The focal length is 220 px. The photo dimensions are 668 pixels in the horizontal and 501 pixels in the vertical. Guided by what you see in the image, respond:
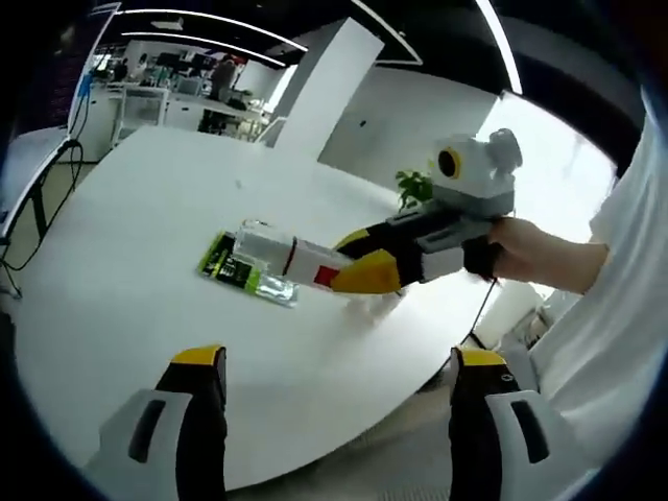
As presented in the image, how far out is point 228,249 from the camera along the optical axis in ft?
1.098

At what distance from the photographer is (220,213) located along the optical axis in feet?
1.336

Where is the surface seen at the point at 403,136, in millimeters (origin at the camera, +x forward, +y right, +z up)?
(2726, 909, 1606)

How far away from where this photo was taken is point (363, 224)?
0.745 metres

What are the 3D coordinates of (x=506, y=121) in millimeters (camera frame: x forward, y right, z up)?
(1731, 2018, 1548)

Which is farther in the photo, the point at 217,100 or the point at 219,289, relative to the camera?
the point at 217,100

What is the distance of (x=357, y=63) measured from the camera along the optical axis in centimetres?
219.3

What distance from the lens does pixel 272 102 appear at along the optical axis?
4.624m

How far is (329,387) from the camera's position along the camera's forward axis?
0.234m

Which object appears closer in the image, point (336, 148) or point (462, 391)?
point (462, 391)

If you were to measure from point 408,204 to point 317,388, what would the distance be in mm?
1005

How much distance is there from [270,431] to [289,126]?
2.970 metres

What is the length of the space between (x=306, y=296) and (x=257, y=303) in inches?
3.33

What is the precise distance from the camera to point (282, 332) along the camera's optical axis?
27.0cm

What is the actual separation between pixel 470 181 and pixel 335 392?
10.49 inches

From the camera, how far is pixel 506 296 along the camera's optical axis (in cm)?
181.0

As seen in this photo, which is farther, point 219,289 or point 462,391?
point 219,289

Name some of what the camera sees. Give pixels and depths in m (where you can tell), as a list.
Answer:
- clear bottle (273, 251)
- green pouch (238, 269): 0.314 m
